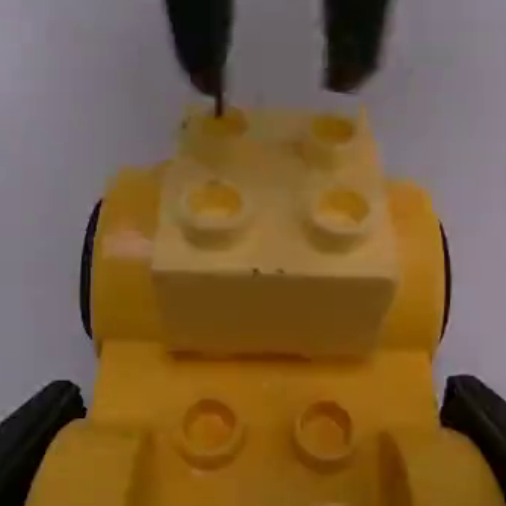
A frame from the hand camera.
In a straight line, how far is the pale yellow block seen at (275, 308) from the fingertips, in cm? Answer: ~2.3cm
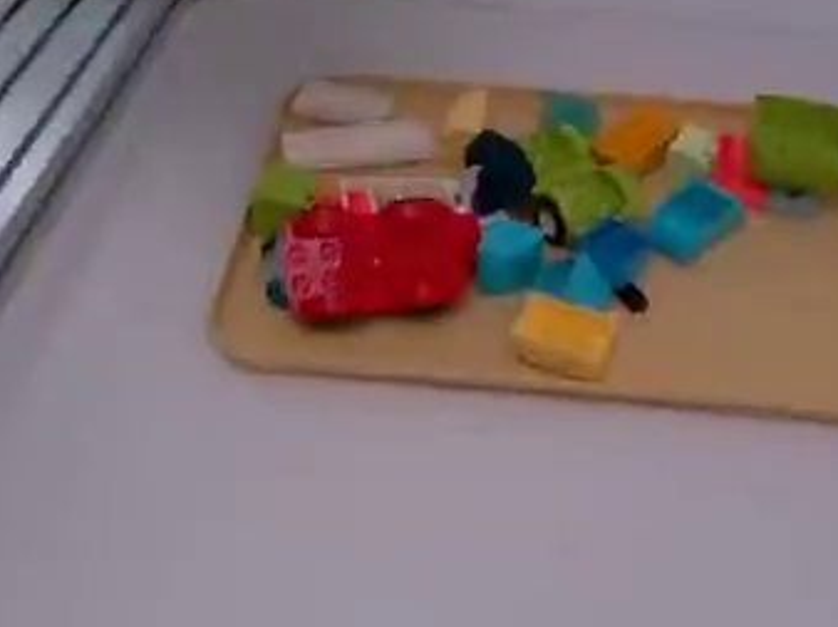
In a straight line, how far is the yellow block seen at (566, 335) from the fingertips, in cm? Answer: ~41.3cm
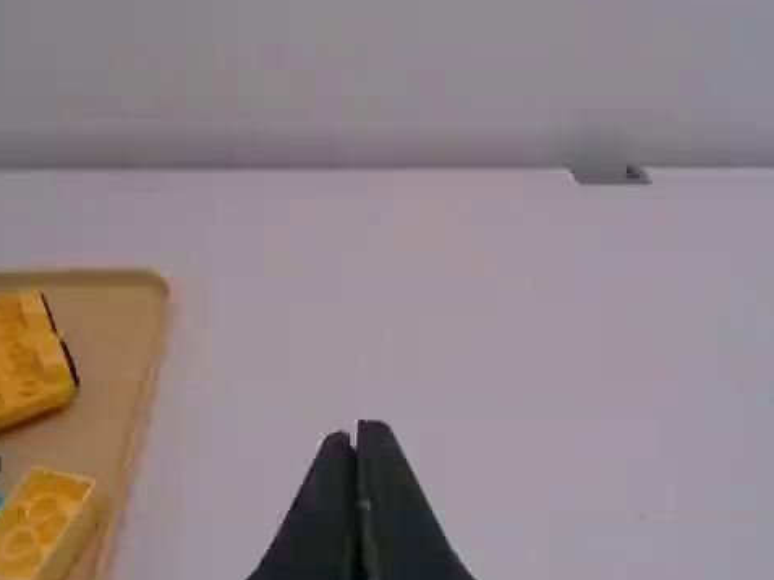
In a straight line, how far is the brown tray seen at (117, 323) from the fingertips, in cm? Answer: ~32.9cm
